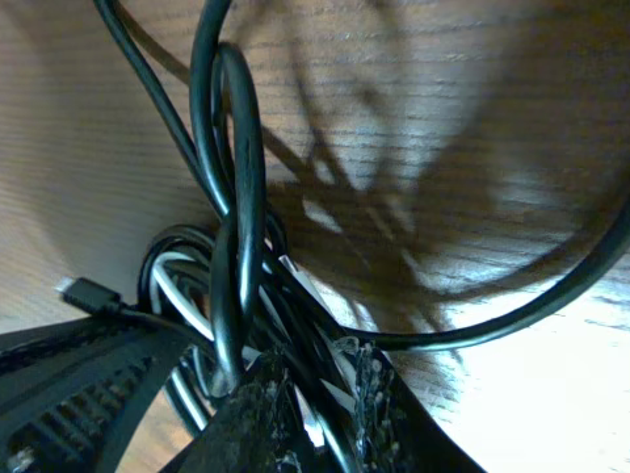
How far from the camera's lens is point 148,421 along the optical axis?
241 mm

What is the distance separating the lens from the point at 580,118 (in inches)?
3.09

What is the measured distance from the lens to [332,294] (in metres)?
0.128

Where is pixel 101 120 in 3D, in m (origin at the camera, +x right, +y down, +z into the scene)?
(-0.076, -0.041, 0.150)

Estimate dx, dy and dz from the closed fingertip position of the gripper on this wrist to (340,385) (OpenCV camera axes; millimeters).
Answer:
(8, 2, 10)

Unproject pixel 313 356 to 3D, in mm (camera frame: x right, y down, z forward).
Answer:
(0, 30, 108)

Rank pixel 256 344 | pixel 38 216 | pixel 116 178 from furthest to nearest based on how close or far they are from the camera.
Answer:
pixel 38 216, pixel 116 178, pixel 256 344

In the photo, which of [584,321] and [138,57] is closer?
[584,321]

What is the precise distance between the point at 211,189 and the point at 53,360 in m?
0.085

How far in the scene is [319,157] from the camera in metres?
0.111

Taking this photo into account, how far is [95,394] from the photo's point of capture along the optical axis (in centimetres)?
14.1

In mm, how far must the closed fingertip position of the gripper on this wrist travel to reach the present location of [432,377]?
44

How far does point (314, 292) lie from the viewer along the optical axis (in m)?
0.131

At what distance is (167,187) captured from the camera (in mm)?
146

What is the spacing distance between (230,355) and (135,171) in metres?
0.089

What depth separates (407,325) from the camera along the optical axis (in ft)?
0.388

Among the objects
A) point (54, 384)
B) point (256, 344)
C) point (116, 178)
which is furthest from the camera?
point (116, 178)

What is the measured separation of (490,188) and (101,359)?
132 mm

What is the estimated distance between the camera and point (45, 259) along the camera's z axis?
222 millimetres

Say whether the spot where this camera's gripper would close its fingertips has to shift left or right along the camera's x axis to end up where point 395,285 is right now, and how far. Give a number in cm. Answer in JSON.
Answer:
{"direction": "right", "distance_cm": 2.3}

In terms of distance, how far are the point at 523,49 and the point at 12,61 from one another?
7.15 inches

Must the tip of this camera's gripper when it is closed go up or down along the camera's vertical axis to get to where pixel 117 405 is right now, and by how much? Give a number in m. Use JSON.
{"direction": "down", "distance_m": 0.025}

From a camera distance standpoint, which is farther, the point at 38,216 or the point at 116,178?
the point at 38,216

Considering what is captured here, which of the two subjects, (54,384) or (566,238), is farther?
(54,384)

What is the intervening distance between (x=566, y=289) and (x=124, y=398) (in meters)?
0.144

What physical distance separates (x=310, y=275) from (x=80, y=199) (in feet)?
0.373

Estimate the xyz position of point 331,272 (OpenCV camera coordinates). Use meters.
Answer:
(0.005, 0.011, 0.124)
